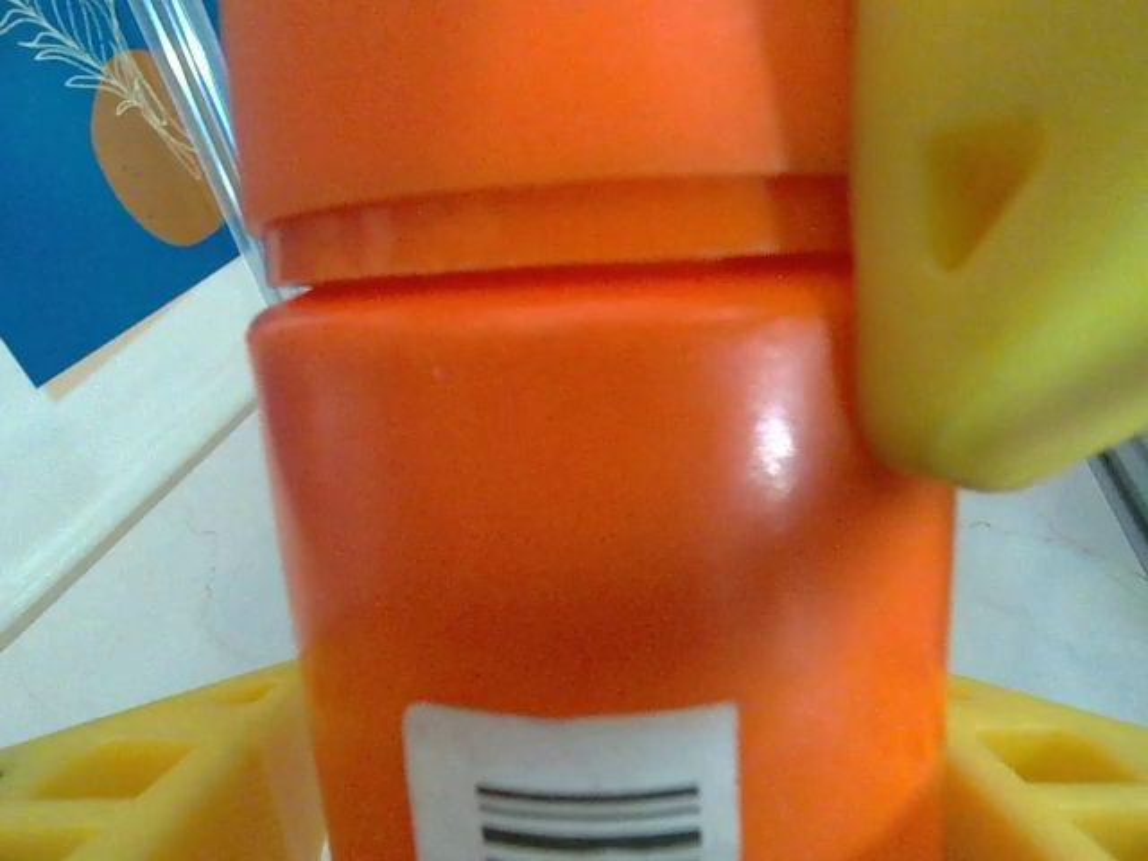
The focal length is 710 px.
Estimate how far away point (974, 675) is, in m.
0.345
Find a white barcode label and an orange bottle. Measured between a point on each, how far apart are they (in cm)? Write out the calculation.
White barcode label: pixel (504, 788), depth ≈ 5.1 cm
Orange bottle: pixel (619, 596), depth ≈ 4.7 cm
Difference across the image ≈ 1.7 cm
Depth difference = 5.1 - 4.7 = 0.4 cm
Straight-line distance = sqrt(difference across the image^2 + depth difference^2) = sqrt(1.7^2 + 0.4^2) = 1.7 cm
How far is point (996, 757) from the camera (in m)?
0.063
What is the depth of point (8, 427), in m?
0.498
